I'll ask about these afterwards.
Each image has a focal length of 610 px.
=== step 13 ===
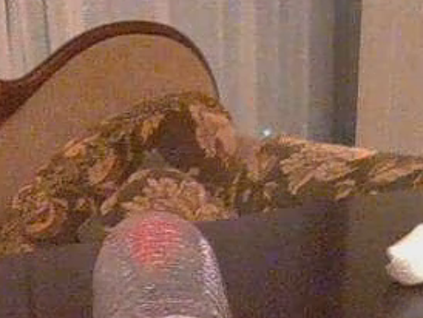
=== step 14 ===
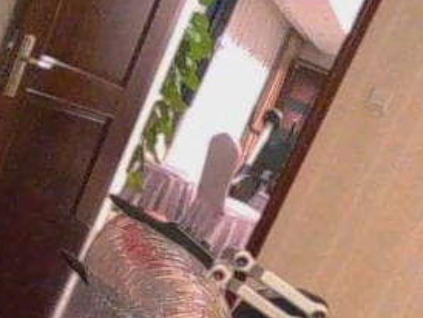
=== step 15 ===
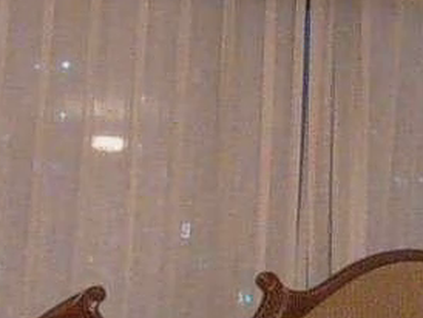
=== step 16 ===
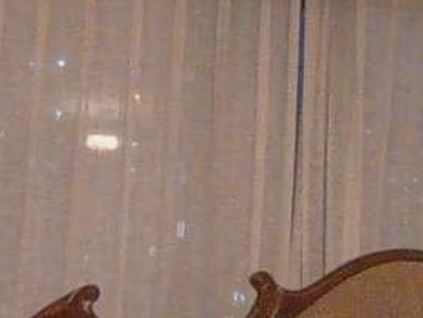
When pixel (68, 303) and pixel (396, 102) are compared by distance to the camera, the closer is pixel (68, 303).
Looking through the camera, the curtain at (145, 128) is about 2.60m away.
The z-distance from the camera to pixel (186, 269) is 2.56m.
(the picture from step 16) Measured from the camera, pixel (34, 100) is 2.52m away.
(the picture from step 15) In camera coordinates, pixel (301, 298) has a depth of 2.03m.
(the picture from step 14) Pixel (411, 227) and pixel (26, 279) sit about 2.14m from each other.
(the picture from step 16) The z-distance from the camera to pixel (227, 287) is 2.59m.
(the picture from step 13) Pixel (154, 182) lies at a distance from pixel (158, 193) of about 0.04m.
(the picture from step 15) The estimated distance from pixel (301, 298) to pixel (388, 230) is 0.91m.
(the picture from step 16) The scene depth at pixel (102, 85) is 2.59m.
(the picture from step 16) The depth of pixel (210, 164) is 2.64m.
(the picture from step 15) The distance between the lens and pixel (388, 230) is 2.80m.
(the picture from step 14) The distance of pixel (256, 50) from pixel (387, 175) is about 1.74m.
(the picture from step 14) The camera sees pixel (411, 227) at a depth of 2.47m.
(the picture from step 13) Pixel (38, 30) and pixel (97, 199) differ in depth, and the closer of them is pixel (97, 199).
